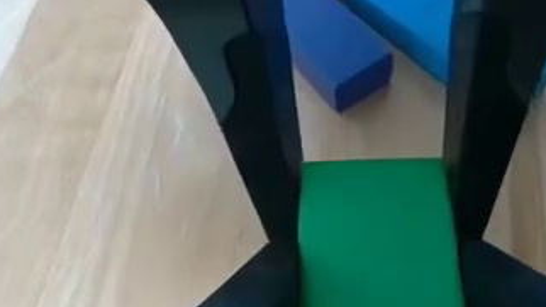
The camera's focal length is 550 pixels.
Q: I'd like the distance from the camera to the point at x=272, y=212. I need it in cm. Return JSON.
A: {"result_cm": 11.2}
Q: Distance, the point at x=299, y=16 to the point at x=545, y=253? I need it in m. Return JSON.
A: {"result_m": 0.113}
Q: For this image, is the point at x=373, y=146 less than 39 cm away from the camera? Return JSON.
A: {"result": true}
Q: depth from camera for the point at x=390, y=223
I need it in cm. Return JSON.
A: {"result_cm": 10.3}
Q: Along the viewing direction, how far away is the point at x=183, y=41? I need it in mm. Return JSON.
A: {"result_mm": 101}
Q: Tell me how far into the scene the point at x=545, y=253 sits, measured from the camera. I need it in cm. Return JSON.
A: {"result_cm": 15.4}
